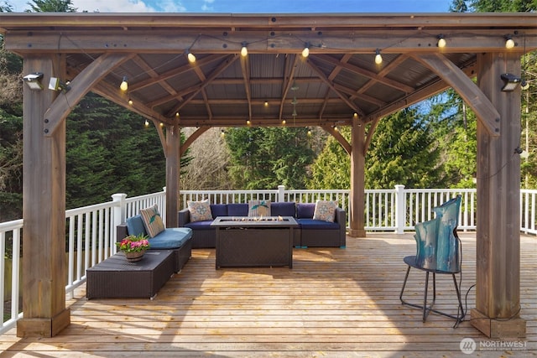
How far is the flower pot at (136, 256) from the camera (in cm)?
372.1
